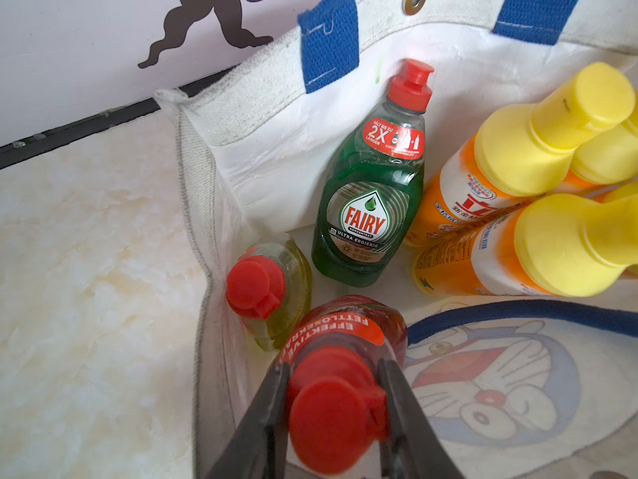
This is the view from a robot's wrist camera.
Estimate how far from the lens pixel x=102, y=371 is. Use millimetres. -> I'd estimate 305 millimetres.
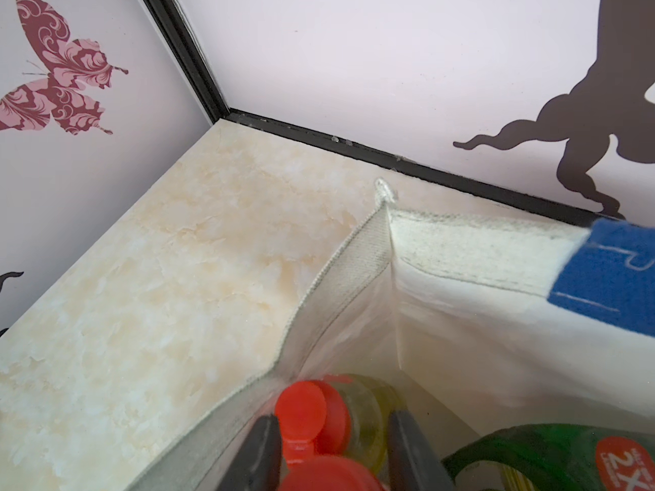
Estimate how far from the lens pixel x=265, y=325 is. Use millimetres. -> I'd estimate 383 millimetres.
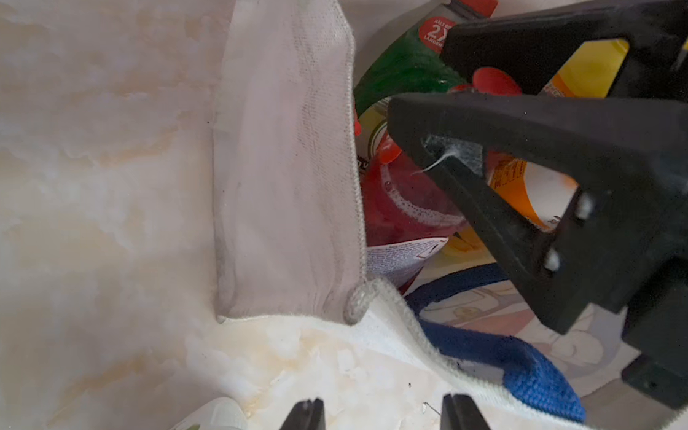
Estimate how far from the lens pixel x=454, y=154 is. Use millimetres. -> I'd estimate 131 millimetres.
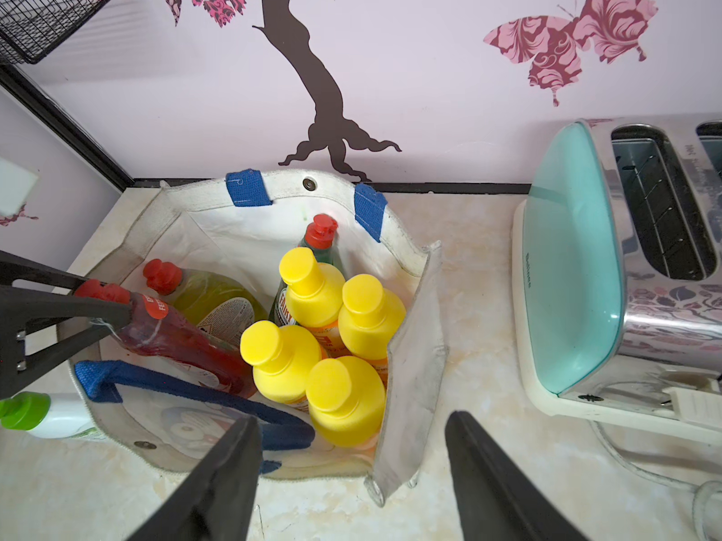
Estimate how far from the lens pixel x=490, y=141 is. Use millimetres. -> I'd estimate 497 millimetres.
